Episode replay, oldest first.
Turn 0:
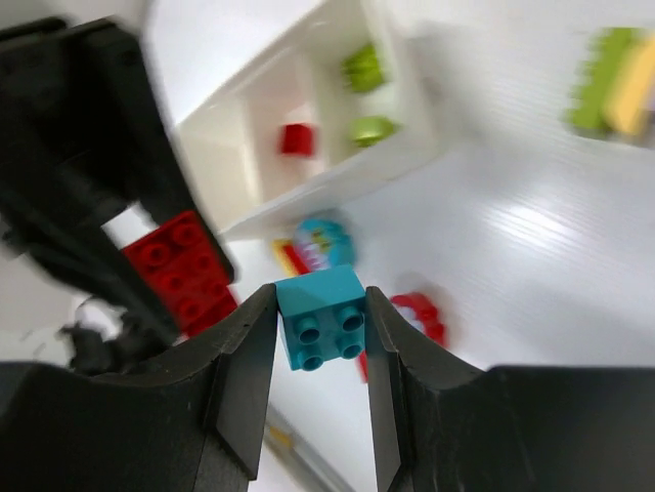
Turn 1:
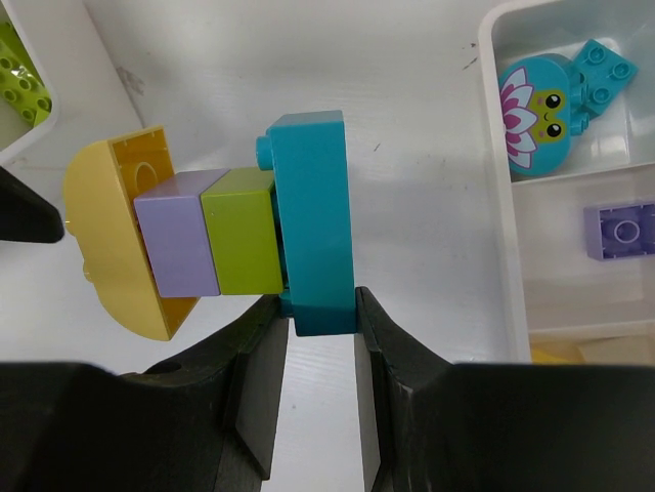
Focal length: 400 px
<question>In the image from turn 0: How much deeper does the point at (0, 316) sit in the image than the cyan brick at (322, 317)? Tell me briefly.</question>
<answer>Roughly 576 mm farther from the camera.</answer>
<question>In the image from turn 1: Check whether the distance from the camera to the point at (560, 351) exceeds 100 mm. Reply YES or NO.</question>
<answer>YES</answer>
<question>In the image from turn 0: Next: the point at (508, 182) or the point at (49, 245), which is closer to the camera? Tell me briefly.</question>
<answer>The point at (49, 245) is closer to the camera.</answer>
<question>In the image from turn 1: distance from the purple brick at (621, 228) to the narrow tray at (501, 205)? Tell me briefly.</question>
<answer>About 83 mm, straight-line.</answer>
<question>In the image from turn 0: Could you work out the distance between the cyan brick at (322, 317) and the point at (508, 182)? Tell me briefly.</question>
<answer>Around 237 mm.</answer>
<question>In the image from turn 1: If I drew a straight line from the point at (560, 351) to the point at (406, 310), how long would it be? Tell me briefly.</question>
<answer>Roughly 104 mm in a straight line.</answer>
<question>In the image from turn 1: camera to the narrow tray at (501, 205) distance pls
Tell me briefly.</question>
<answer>It's roughly 212 mm from the lens.</answer>
